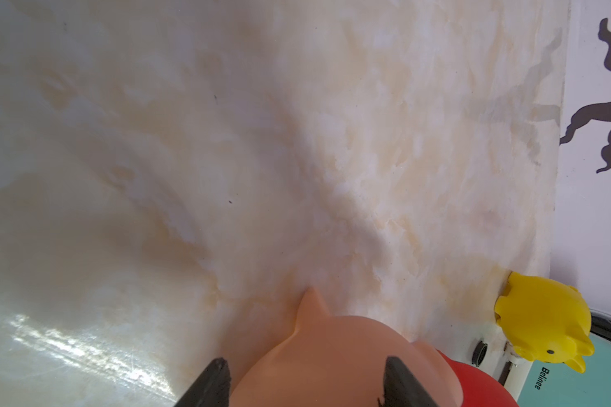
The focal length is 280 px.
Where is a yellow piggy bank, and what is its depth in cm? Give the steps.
Pixel: (542, 312)
Edge pixels: (536, 359), (555, 281)
Size in pixels = √((555 - 536)² + (359 - 281)²) = 80 px
Physical size ≈ 10.9 cm
Depth = focal length × physical size / size in pixels = 280 × 10.9 / 80 = 38.1 cm
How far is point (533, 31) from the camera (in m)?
0.279
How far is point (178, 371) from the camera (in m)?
0.128
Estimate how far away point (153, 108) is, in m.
0.098
